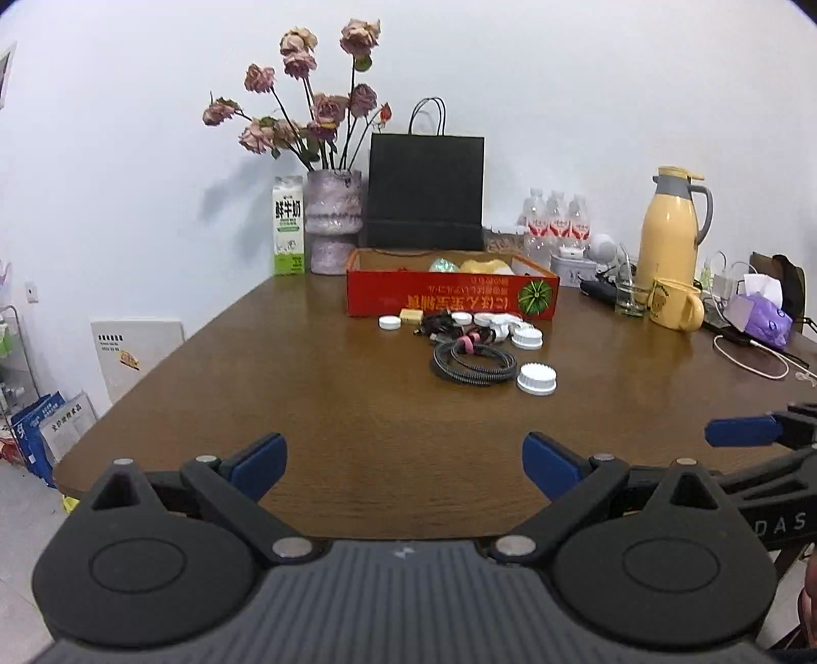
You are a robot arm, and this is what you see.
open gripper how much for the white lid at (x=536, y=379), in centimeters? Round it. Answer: About 4 cm
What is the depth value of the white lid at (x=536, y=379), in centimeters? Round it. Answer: About 36 cm
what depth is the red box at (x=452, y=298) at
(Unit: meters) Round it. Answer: About 0.56 m
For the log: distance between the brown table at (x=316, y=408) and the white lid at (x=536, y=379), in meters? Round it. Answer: About 0.21 m
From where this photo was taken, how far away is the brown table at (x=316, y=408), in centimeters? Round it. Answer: About 33 cm
